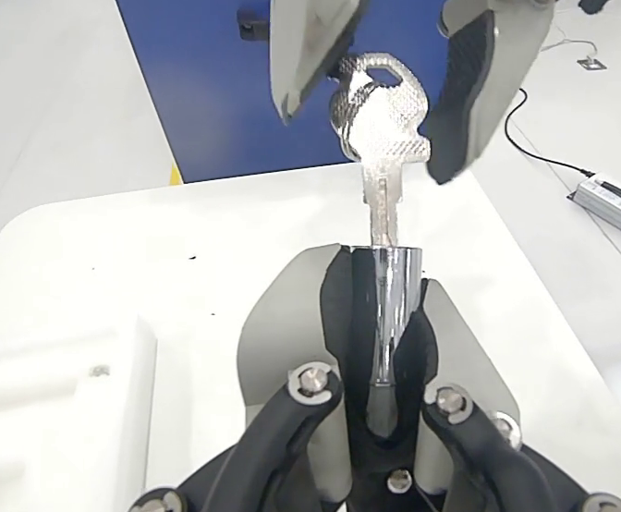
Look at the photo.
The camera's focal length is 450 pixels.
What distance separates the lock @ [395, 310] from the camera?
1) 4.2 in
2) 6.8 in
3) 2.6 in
1)

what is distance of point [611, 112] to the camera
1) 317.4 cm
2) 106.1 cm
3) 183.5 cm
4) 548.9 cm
3)

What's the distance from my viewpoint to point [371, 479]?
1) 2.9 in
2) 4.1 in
2)

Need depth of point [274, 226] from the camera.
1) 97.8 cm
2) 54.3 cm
2)

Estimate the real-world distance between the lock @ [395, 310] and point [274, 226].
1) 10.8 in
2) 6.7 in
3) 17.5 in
3)

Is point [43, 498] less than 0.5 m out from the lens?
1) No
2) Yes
2)

